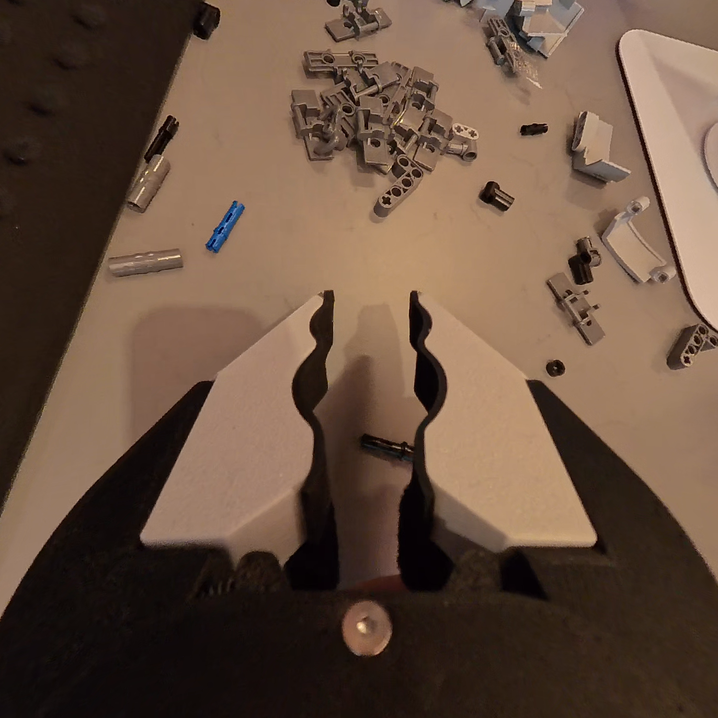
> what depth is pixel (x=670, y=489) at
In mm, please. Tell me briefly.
It's roughly 194 mm from the lens.
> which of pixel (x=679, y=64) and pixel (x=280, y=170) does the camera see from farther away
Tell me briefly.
The more distant is pixel (x=679, y=64).
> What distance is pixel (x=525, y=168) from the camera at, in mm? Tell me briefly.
Looks like 223 mm.
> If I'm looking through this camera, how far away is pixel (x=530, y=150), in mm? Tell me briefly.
227 mm from the camera.
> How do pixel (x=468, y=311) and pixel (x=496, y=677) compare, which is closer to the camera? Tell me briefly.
Pixel (x=496, y=677), I think.
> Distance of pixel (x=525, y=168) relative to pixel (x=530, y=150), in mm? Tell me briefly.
14 mm
